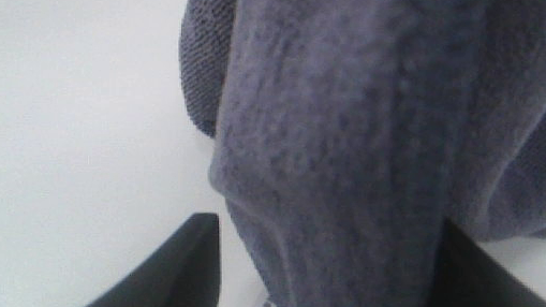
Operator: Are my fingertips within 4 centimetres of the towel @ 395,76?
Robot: Nope
